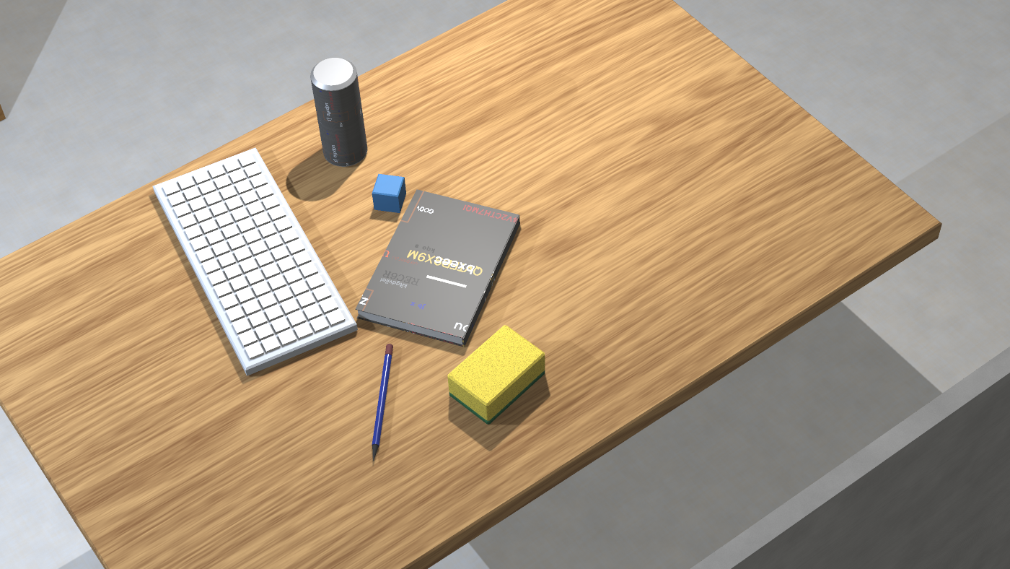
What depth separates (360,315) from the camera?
1.768 m

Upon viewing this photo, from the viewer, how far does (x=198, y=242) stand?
1.823 m

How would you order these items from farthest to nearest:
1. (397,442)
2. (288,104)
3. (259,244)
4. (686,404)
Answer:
(288,104), (686,404), (259,244), (397,442)

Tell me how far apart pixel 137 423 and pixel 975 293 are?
151.0 centimetres

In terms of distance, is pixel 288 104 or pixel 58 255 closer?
pixel 58 255

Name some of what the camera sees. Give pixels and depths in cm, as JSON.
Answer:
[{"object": "pen", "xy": [381, 399], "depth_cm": 169.2}, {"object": "sponge", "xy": [496, 374], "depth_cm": 167.2}]

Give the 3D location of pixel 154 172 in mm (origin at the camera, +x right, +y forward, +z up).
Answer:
(-627, 2869, 199)

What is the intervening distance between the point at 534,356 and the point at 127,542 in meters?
0.454

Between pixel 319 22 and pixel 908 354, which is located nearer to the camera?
pixel 908 354

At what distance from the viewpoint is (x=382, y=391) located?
5.572 ft

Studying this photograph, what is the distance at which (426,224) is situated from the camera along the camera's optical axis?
183.0 cm

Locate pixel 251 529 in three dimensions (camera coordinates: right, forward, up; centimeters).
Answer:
(-25.4, 160.8, -24.5)

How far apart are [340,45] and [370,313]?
55.32 inches

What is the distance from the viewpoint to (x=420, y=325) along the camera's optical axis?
1741 mm

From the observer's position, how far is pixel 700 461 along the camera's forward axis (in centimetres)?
246.1

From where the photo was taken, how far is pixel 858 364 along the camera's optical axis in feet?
8.415

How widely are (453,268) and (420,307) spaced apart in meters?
0.065

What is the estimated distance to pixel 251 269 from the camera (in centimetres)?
179.7
